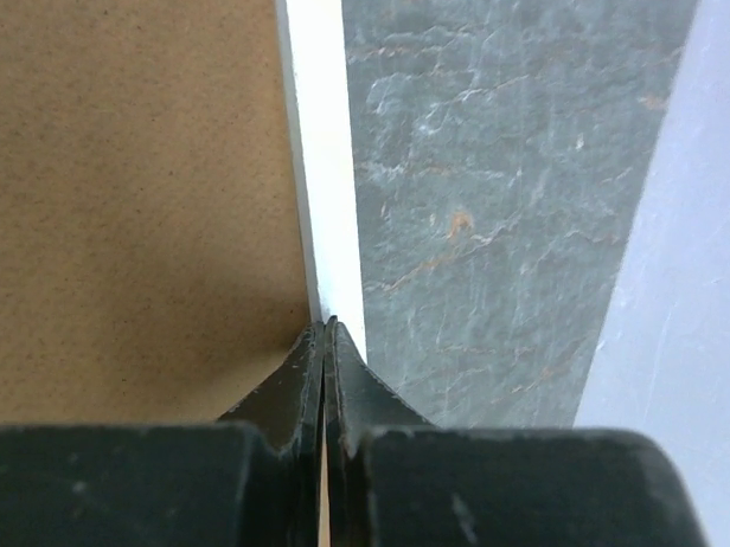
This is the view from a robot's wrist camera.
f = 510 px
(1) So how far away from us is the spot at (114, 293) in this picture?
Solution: ~11.6 centimetres.
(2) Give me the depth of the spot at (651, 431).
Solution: ~44.4 centimetres.
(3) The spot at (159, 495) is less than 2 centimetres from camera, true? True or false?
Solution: False.
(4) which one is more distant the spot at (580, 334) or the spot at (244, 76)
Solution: The spot at (580, 334).
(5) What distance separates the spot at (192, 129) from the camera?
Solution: ~11.9 centimetres.
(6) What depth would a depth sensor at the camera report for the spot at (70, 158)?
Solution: ~10.3 centimetres.
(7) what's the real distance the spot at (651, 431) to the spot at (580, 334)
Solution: ~12.2 centimetres.
